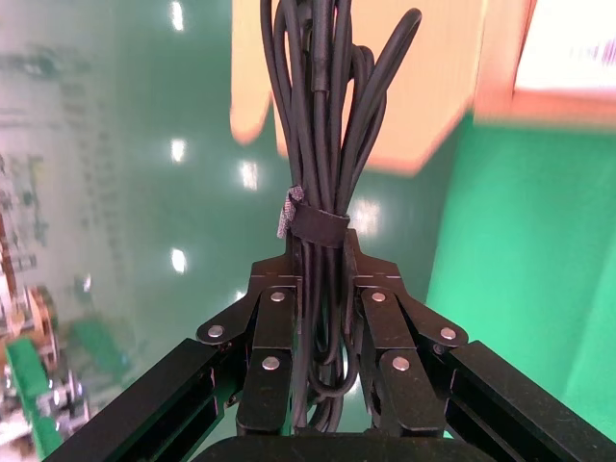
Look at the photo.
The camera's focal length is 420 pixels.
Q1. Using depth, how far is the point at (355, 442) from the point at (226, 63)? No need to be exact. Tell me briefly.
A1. Straight line: 0.47 meters.

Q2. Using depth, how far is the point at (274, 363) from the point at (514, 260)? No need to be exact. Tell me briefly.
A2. Straight line: 0.25 meters.

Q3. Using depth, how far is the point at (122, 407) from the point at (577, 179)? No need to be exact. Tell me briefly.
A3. Straight line: 0.28 meters.

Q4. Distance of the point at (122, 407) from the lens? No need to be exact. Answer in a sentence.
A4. The camera is 0.08 meters from the point at (122, 407).

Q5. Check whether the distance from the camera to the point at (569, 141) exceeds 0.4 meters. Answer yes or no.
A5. No.

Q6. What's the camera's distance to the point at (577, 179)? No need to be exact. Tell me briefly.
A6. Estimated at 0.26 meters.

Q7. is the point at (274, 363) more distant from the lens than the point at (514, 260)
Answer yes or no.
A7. No.

